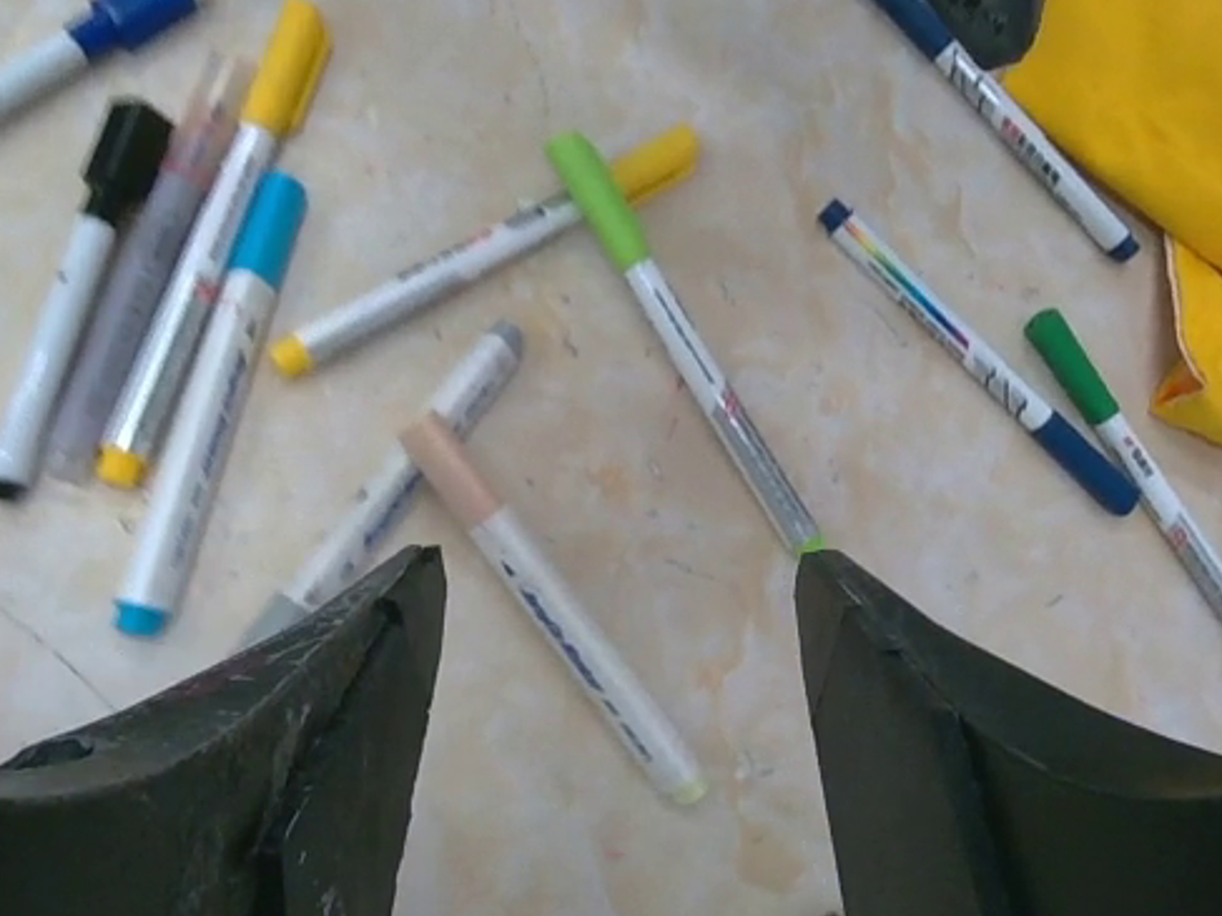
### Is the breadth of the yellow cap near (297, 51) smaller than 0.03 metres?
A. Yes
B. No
A. Yes

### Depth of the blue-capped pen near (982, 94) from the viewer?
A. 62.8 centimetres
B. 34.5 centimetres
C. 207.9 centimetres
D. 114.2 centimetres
B. 34.5 centimetres

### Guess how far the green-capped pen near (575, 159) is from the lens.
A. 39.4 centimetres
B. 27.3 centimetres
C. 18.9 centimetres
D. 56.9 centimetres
B. 27.3 centimetres

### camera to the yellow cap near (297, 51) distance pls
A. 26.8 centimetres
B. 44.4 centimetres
A. 26.8 centimetres

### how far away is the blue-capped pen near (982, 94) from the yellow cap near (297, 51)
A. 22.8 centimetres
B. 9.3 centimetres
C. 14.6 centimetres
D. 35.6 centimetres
A. 22.8 centimetres

